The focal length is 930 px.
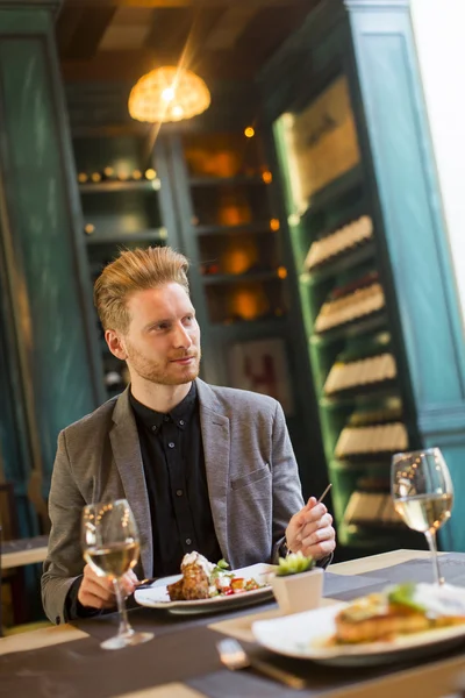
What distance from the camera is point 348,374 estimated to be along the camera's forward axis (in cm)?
614

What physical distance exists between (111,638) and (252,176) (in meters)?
5.63

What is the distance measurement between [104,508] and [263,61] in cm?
613

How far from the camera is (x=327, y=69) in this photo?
5910 mm

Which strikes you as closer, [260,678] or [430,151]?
[260,678]

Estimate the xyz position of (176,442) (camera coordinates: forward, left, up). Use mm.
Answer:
(2209, 134, -222)

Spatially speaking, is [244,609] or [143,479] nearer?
[244,609]

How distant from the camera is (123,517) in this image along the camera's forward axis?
1.37 meters

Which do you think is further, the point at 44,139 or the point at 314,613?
the point at 44,139

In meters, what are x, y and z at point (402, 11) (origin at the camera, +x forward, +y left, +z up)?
(5.63, -1.03, 2.04)

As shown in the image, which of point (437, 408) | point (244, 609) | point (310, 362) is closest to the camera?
point (244, 609)

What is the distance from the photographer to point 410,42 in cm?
562

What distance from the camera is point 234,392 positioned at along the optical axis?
2264 millimetres

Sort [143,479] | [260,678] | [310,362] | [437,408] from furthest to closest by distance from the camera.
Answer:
[310,362] → [437,408] → [143,479] → [260,678]

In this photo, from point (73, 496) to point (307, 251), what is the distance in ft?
15.5

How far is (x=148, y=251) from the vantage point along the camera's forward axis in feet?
7.27

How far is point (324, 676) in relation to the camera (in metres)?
1.04

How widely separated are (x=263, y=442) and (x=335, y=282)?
4.35 meters

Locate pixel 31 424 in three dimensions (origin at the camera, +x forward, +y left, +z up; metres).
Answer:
(5.33, 1.15, -0.43)

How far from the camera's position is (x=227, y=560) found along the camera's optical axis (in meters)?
2.04

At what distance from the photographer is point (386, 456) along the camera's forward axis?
568 centimetres

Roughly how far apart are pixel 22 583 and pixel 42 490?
2.13 feet

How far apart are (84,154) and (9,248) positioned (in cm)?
149
